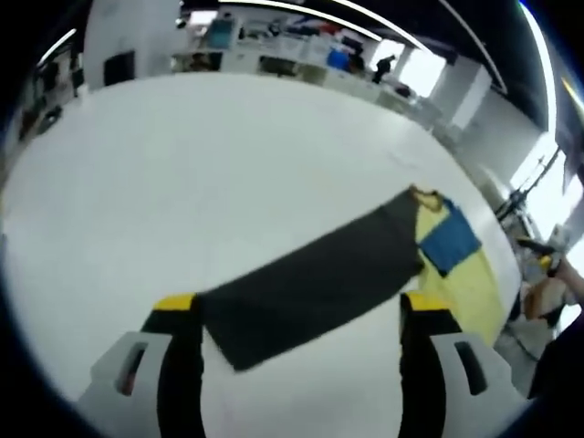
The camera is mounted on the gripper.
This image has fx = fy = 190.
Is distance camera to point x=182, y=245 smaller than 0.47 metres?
yes
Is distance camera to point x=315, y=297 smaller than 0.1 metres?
no
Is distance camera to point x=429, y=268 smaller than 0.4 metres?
yes
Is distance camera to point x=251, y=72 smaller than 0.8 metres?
no
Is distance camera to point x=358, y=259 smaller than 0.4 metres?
yes
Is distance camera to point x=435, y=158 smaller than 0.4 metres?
no
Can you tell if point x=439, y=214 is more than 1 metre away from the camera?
no
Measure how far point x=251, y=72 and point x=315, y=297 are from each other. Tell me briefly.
2.221 metres or so.
